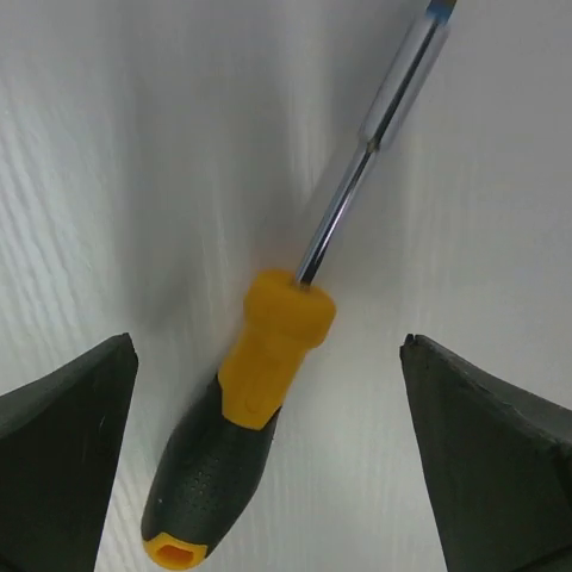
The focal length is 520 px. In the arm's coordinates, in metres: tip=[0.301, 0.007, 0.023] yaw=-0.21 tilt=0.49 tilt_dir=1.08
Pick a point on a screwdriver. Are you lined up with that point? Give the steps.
Screwdriver: pixel (211, 465)
Spot straight below the gripper: (268, 345)
Offset right in the picture ≈ -0.019 m
Offset up in the picture ≈ -0.037 m
Picture right, in the arm's axes = (cos(yaw), sin(yaw)) = (cos(-0.21), sin(-0.21)) = (0.978, -0.208)
Picture up, in the arm's axes = (-sin(yaw), cos(yaw)) = (0.208, 0.978)
Move = offset right × picture right + offset up × picture up = -0.019 × (0.978, -0.208) + (-0.037) × (0.208, 0.978) = (-0.026, -0.032) m
Goal = tip + move = (0.301, 0.007) + (-0.026, -0.032) = (0.275, -0.025) m
Length of the move = √((-0.026)² + (-0.032)²) = 0.041 m
Lined up (within 0.02 m)? 0.041 ≥ 0.02, so no
